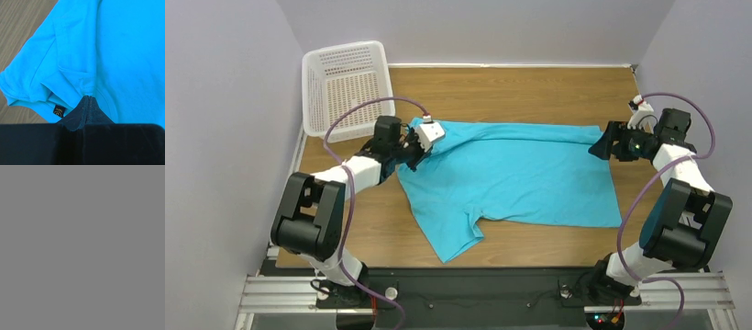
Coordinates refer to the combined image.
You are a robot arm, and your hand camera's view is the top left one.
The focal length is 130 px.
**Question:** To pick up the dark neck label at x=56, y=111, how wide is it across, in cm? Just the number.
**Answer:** 1.6

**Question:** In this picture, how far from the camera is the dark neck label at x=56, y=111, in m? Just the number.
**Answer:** 0.204

